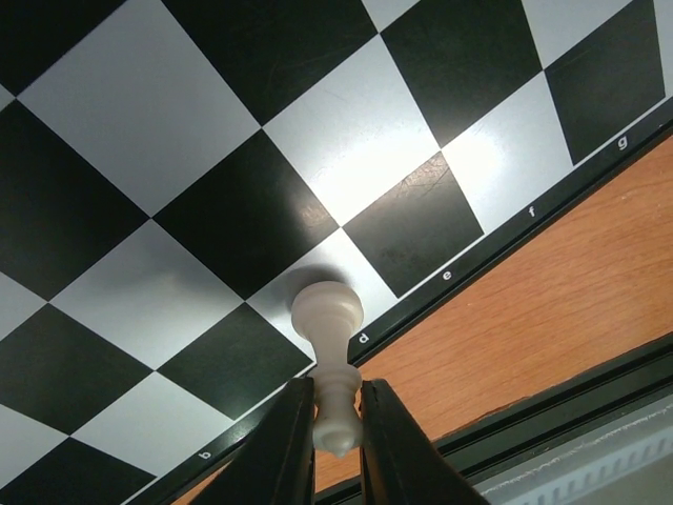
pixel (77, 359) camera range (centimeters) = 10.2
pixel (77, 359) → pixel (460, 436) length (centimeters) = 17.0
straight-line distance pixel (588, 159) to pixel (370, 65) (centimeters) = 7.3
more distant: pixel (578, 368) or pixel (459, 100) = pixel (578, 368)
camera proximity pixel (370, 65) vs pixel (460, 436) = pixel (370, 65)
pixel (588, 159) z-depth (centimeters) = 11.7
